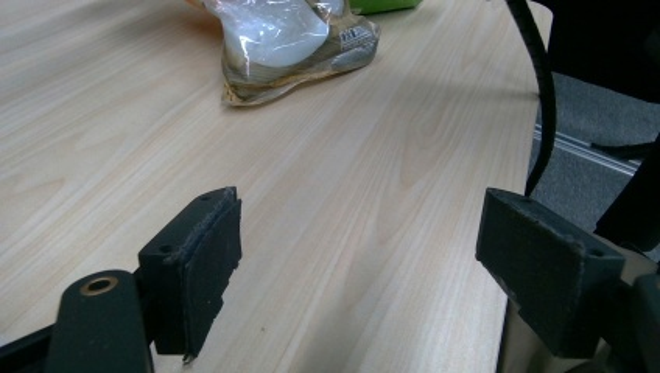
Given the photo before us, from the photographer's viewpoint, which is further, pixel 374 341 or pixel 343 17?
pixel 343 17

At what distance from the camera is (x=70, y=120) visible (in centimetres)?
21.2

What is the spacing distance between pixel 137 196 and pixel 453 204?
0.180m

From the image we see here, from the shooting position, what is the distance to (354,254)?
176 millimetres

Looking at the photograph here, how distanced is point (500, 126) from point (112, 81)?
0.283m

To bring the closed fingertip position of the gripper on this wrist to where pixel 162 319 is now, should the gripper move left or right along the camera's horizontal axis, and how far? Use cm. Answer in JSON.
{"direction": "left", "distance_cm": 4.4}

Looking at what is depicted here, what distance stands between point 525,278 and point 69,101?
0.273 meters

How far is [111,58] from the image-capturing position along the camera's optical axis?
254 mm

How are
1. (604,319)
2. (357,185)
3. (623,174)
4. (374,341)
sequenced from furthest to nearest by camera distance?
1. (623,174)
2. (357,185)
3. (374,341)
4. (604,319)

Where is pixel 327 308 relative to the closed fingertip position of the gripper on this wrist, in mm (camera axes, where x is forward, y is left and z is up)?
(44, 11, -49)

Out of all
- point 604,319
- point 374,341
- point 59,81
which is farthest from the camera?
point 59,81

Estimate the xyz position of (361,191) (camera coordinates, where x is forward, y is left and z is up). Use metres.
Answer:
(0.201, -0.019, -0.003)

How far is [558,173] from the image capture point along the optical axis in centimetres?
108.8

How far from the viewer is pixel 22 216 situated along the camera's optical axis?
0.557 ft

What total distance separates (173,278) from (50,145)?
194 mm

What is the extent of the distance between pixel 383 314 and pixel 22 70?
29.0 centimetres

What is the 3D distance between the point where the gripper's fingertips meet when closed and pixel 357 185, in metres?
0.090

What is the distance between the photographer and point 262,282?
0.162 metres

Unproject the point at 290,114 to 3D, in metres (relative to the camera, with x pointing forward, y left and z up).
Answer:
(0.236, 0.028, 0.051)

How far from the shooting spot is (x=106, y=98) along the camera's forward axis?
8.96 inches

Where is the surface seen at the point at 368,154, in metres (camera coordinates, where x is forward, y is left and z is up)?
(0.220, -0.025, 0.021)

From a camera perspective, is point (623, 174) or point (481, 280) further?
point (623, 174)

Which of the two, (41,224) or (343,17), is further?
(343,17)

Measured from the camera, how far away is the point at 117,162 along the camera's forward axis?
0.643 feet

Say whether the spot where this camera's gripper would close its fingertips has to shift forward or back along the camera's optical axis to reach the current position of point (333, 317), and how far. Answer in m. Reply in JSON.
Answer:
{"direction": "forward", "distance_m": 0.041}

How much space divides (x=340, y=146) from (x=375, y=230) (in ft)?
0.212

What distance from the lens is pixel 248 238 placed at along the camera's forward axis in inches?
6.90
